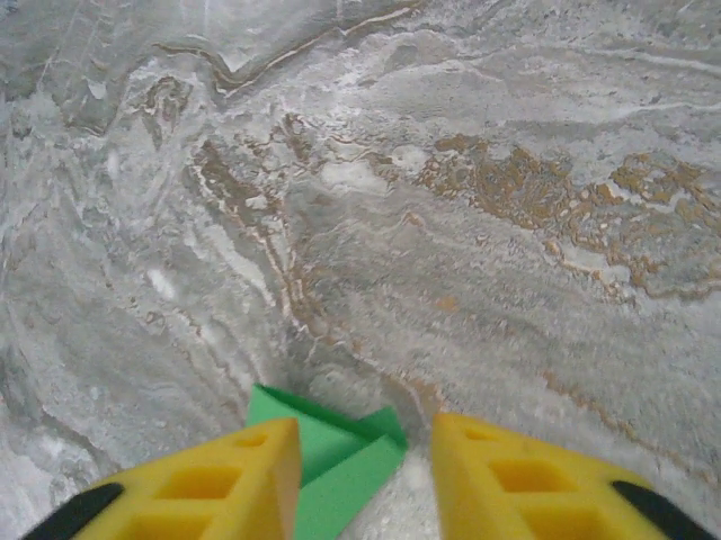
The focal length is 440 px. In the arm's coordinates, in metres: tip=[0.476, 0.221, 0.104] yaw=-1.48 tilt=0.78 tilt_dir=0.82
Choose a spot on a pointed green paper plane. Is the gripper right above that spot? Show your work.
Pointed green paper plane: pixel (352, 456)
Going straight down, the gripper lands at: (496, 382)
Error right in the image ≈ -0.053 m
Error up in the image ≈ -0.029 m
Image right, in the arm's axes = (cos(yaw), sin(yaw)) = (cos(-1.48), sin(-1.48)) = (0.091, -0.996)
Image up, in the arm's axes = (-sin(yaw), cos(yaw)) = (0.996, 0.091)
Move = error right · image right + error up · image up = -0.053 · (0.091, -0.996) + (-0.029) · (0.996, 0.091) = (-0.034, 0.050) m
New position = tip + move = (0.476, 0.221) + (-0.034, 0.050) = (0.442, 0.271) m
Distance to move = √((-0.034)² + 0.050²) = 0.060 m
Lined up (within 0.02 m)? 0.060 ≥ 0.02, so no
